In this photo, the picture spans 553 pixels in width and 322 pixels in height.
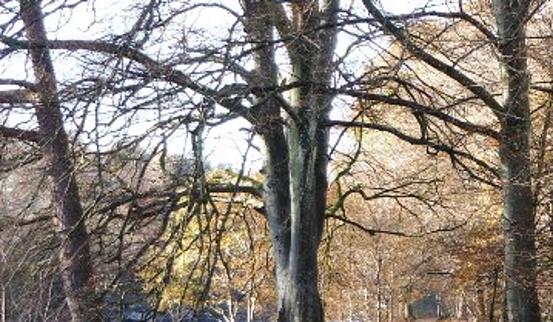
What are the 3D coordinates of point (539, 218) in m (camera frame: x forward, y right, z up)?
(16.64, 5.34, -1.14)

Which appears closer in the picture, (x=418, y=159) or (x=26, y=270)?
(x=26, y=270)

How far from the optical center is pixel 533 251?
14038 millimetres

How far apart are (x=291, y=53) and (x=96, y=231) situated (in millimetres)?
4832

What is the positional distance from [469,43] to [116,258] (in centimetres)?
651

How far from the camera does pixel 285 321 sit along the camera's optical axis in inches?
706

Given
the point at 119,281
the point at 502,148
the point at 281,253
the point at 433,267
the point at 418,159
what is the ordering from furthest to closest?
the point at 433,267, the point at 418,159, the point at 281,253, the point at 502,148, the point at 119,281

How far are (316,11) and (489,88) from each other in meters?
5.78

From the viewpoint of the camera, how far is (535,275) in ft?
44.3

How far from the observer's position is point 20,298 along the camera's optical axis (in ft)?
61.7

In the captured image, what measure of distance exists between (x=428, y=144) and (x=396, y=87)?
155 cm

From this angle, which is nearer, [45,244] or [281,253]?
[45,244]

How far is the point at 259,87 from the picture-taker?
10672 millimetres

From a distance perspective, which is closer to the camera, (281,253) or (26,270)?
(26,270)

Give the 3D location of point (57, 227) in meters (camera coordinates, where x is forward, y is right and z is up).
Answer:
(14.72, -3.60, -1.13)

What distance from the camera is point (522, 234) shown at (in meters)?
13.5

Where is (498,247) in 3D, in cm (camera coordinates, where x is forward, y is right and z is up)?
(1729, 465, -180)

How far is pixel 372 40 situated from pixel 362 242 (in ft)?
75.5

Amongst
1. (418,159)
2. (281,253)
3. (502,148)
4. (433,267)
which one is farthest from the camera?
(433,267)

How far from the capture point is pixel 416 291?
4465 centimetres

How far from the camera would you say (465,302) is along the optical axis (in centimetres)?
4593

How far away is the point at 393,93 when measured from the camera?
14179 millimetres

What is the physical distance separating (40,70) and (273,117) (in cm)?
345
